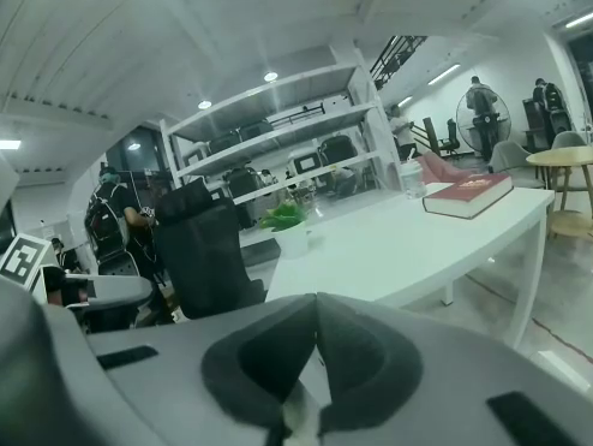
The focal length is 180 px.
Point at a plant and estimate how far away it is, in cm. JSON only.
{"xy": [286, 223], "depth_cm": 51.0}
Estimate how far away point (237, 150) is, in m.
1.404
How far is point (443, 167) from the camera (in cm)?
173.4
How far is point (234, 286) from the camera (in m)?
0.805
